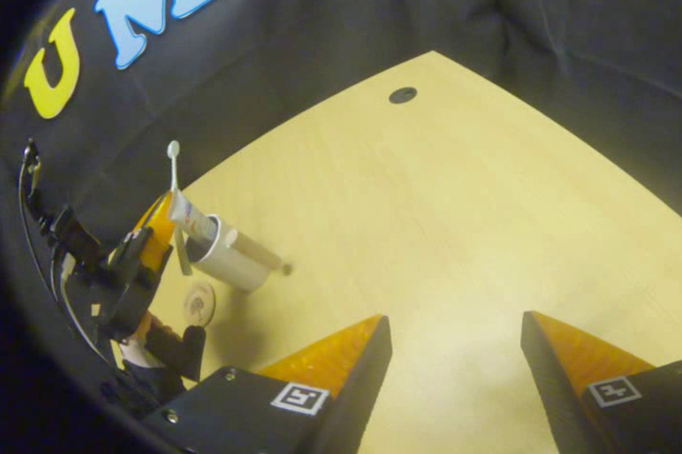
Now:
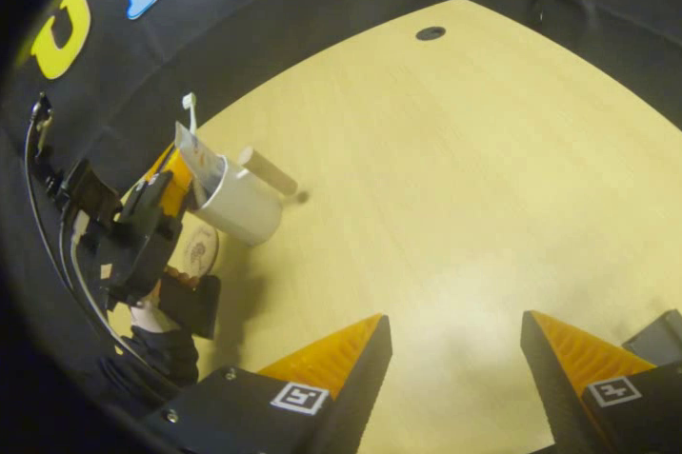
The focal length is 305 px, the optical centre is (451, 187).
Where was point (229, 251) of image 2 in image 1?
[223, 310]
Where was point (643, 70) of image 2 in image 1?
[613, 112]
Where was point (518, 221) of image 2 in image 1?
[483, 285]
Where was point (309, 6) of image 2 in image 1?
[287, 65]
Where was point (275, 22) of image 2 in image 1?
[256, 82]
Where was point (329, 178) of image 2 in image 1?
[307, 238]
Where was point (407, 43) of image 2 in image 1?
[380, 106]
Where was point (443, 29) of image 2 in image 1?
[415, 90]
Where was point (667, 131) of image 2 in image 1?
[631, 182]
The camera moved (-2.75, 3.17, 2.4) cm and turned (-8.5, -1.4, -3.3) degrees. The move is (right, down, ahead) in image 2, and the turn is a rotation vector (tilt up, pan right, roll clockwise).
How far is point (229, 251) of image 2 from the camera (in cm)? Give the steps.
In image 1: (223, 310)
Lens distortion: too large to triangulate
Estimated depth ≈ 30.6 cm
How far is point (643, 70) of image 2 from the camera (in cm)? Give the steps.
In image 1: (613, 112)
Lens distortion: too large to triangulate
Estimated depth ≈ 46.7 cm
